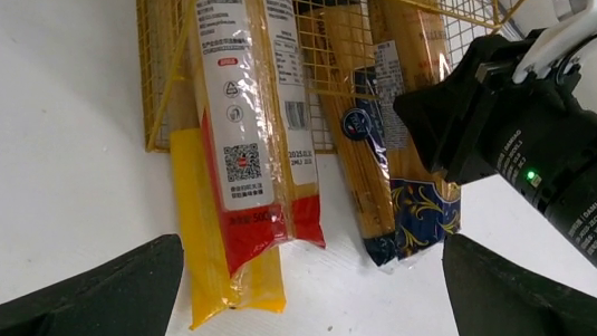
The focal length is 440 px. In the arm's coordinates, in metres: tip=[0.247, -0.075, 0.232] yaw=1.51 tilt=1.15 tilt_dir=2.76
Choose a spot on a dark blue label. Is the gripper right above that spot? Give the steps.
Dark blue label: pixel (426, 217)
Where the gripper would land: (150, 255)
Gap right in the picture ≈ 0.194 m
Gap up in the picture ≈ 0.030 m
Picture right, in the arm's axes = (cos(yaw), sin(yaw)) = (cos(1.51), sin(1.51)) = (0.061, 0.998)
Picture up, in the arm's axes = (-sin(yaw), cos(yaw)) = (-0.998, 0.061)
Move = gap right * picture right + gap up * picture up = 0.194 * (0.061, 0.998) + 0.030 * (-0.998, 0.061) = (-0.018, 0.195) m
Goal = tip + move = (0.247, -0.075) + (-0.018, 0.195) = (0.229, 0.120) m
Length of the move = sqrt((-0.018)^2 + 0.195^2) = 0.196 m
Lined up (within 0.02 m)? 0.196 >= 0.02, so no
